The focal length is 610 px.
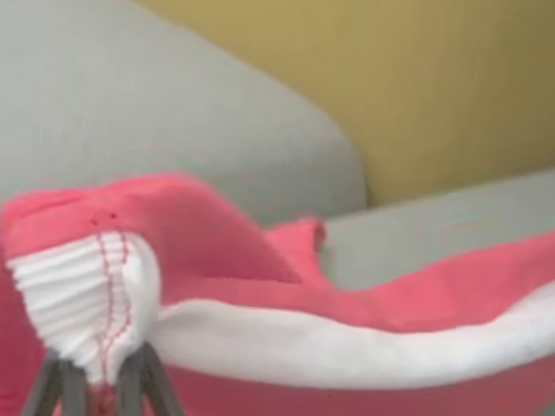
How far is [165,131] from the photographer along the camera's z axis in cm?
53.0

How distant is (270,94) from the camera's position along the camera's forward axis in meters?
0.661

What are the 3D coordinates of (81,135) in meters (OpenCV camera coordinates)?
(-0.158, -0.062, 0.492)

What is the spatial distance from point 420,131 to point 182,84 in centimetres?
23.1

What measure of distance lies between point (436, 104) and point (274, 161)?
6.61 inches

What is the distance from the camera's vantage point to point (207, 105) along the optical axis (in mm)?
584

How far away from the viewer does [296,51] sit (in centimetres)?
75.1

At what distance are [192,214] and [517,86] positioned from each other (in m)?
0.557

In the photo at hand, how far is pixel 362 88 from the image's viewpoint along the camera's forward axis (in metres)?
0.688

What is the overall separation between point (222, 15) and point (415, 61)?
0.313 metres

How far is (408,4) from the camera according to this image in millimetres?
635

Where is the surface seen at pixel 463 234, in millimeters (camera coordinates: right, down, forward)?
(107, 18, 408)

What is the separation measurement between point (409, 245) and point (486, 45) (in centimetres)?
27.8

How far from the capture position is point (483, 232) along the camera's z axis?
1.355 ft

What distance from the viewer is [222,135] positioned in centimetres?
55.4

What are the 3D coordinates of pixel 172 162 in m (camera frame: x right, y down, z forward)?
(-0.085, -0.038, 0.505)

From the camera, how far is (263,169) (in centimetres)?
55.3
